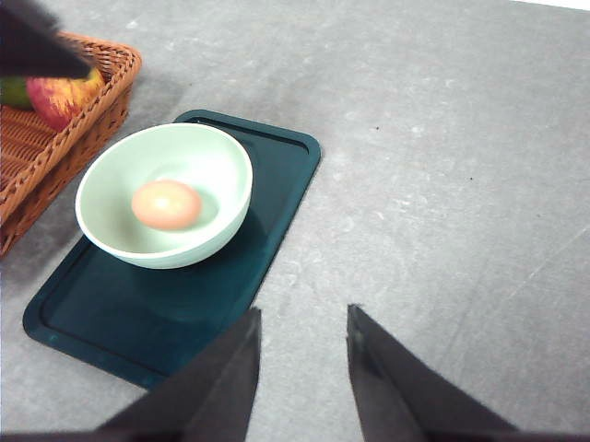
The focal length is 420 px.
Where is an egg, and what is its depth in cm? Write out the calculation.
Pixel: (166, 204)
Endpoints: (132, 204), (201, 204)
Size in pixels = 201 - 132 = 69 px
True size: about 5.4 cm
Distance = focal length * true size / size in pixels = 420 * 5.4 / 69 = 32.9 cm
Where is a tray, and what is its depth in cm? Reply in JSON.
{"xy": [276, 199], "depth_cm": 38.5}
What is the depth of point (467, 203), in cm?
37.6
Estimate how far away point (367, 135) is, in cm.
43.1
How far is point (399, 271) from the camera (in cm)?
34.1
